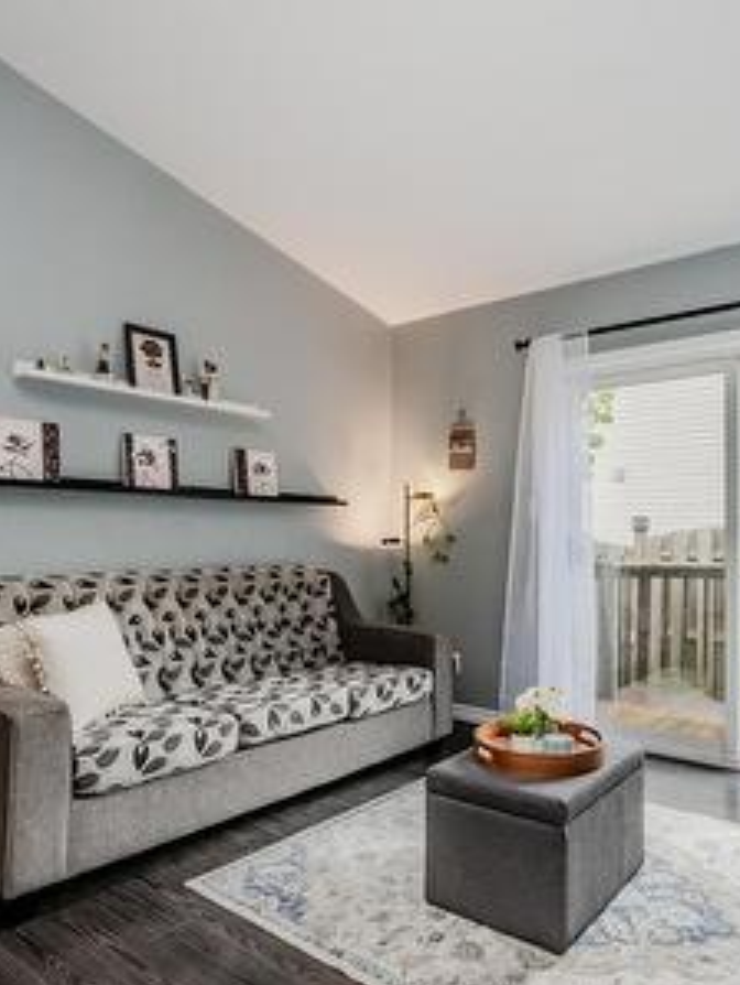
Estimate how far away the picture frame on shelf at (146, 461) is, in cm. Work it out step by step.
Endpoints: (149, 433), (149, 491)
Real size ~ 26.7 cm
Size in the image = 491 - 433 = 58 px
Focal length ~ 700 px
Distance from the camera = focal length * real size / size in the image = 700 * 26.7 / 58 = 322.2 cm
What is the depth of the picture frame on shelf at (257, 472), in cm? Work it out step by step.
Endpoints: (257, 448), (257, 497)
Real size ~ 26.4 cm
Size in the image = 497 - 448 = 49 px
Distance from the camera = focal length * real size / size in the image = 700 * 26.4 / 49 = 377.1 cm
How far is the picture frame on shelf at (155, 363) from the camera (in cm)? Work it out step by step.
Endpoints: (151, 326), (151, 391)
Real size ~ 30.3 cm
Size in the image = 391 - 326 = 65 px
Distance from the camera = focal length * real size / size in the image = 700 * 30.3 / 65 = 326.3 cm
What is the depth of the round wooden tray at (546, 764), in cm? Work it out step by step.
Endpoints: (474, 749), (605, 752)
Real size ~ 38.9 cm
Size in the image = sqrt((605 - 474)**2 + (752 - 749)**2) = 131 px
Distance from the camera = focal length * real size / size in the image = 700 * 38.9 / 131 = 207.9 cm
